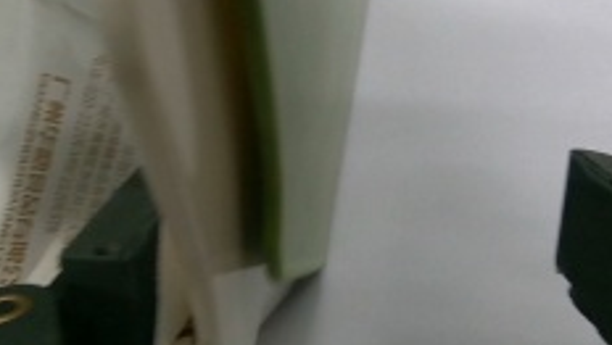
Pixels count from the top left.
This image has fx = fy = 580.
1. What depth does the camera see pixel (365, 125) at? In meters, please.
0.17 m
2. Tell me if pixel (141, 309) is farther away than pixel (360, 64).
No
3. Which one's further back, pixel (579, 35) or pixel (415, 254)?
Pixel (579, 35)
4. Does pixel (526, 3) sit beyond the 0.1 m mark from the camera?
Yes
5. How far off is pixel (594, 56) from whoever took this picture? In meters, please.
0.18 m
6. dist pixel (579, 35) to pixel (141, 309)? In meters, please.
0.17 m
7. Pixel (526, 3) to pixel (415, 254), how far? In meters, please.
0.10 m
